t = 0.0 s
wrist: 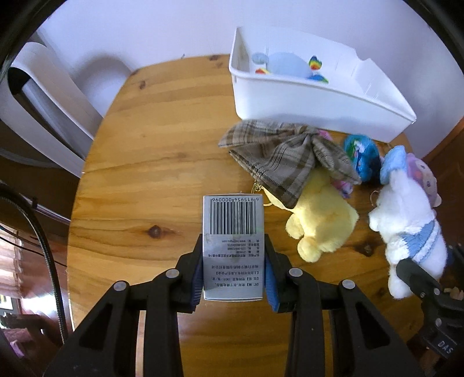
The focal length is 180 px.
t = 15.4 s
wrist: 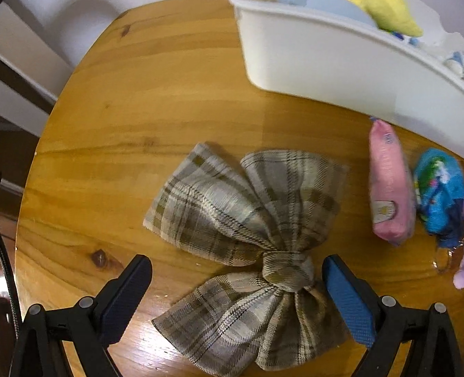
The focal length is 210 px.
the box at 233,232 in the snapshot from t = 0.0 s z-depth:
10 centimetres
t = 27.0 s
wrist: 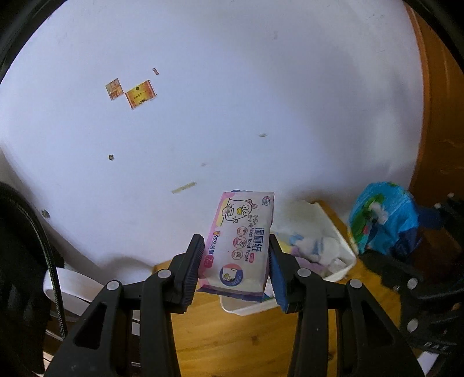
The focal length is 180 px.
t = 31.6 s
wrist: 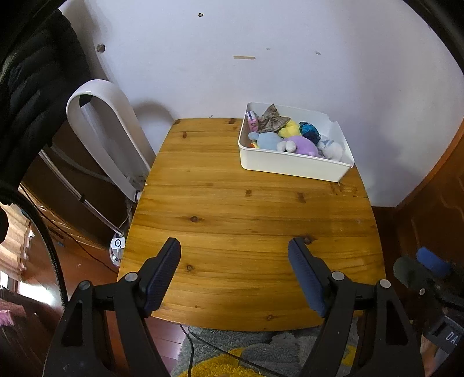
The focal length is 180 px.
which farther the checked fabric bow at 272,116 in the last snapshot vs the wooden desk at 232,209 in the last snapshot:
the checked fabric bow
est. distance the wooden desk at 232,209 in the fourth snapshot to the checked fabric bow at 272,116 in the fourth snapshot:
31 centimetres
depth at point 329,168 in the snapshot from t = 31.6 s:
40 centimetres
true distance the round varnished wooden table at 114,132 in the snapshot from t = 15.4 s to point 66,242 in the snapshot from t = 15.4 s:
11 centimetres
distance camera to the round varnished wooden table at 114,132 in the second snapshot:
16 centimetres
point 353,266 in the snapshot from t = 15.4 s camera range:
12 centimetres
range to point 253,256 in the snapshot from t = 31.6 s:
34 centimetres
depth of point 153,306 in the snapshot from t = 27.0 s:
5 centimetres
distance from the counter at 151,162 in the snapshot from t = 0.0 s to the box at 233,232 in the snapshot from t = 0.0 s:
23 centimetres
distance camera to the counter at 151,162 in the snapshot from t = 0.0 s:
27 centimetres
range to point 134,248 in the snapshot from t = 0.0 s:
22 centimetres
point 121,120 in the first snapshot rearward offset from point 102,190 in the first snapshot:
6 centimetres
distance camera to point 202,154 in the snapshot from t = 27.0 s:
39 centimetres
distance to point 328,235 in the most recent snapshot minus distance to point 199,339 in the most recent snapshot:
10 centimetres
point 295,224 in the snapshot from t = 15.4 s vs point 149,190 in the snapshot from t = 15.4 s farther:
point 149,190 in the snapshot from t = 15.4 s
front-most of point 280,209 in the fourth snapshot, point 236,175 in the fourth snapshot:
point 280,209 in the fourth snapshot
